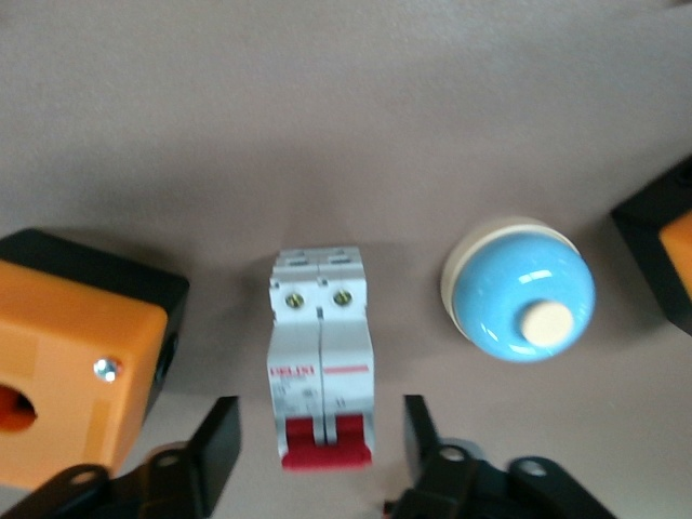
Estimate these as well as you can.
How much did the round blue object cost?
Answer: I can't tell its price from the photo.
Could you estimate how far the breaker at (321, 356) is from the camera, in centimeters?
Answer: 14.2 centimeters.
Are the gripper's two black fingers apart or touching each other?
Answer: Apart
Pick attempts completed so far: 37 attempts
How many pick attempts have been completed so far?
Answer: 37 attempts
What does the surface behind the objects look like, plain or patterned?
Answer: It is a plain greyish surface with no bold pattern.
